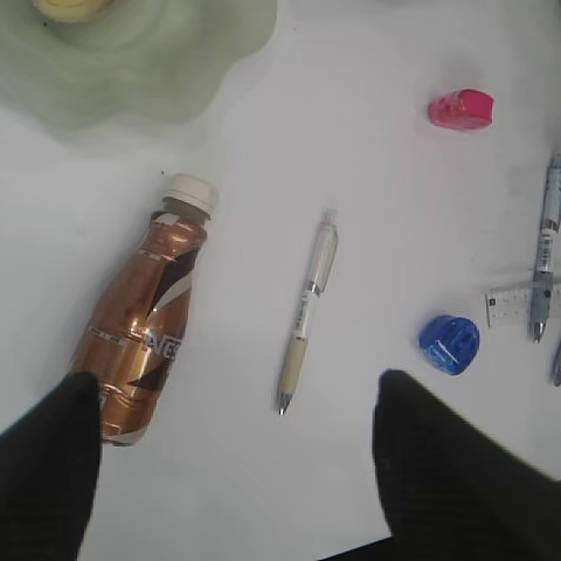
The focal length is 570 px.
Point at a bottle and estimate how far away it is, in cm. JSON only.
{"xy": [131, 339], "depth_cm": 32.7}
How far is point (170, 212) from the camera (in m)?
0.35
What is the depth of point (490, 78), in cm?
44.5
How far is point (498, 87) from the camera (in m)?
0.45
